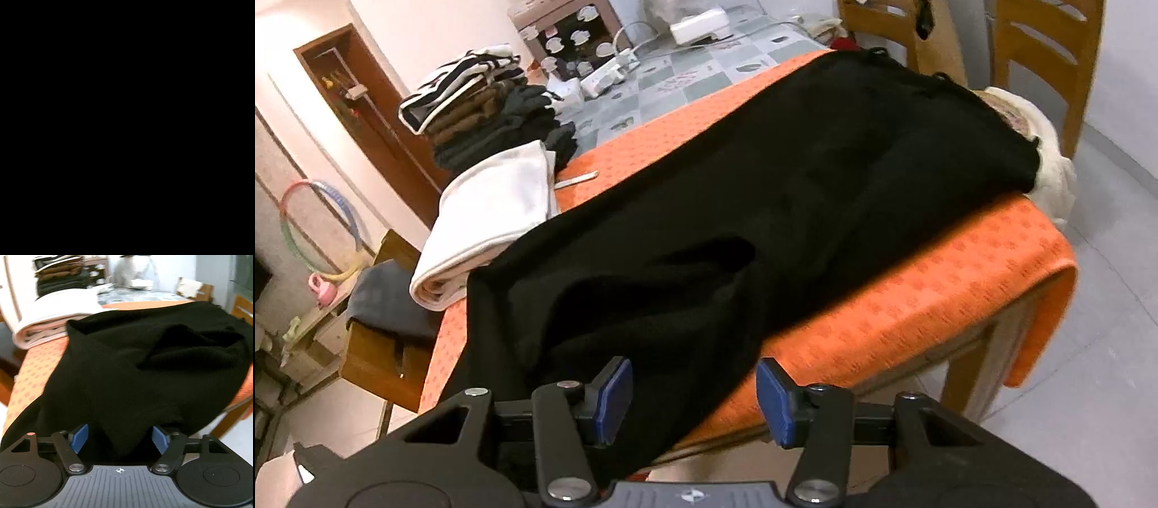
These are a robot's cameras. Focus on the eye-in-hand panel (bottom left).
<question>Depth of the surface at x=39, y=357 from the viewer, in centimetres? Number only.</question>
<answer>30.9</answer>
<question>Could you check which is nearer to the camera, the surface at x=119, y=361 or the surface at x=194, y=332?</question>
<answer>surface at x=119, y=361</answer>
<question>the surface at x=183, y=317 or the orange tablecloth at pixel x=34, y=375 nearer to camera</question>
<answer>orange tablecloth at pixel x=34, y=375</answer>
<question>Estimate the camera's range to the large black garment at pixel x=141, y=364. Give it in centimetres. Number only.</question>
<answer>24.2</answer>
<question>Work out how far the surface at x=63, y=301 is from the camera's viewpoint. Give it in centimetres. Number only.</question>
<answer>40.1</answer>
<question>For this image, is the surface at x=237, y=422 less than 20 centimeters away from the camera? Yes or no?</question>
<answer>No.</answer>
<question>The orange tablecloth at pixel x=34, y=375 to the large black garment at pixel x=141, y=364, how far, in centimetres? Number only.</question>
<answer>21.7</answer>
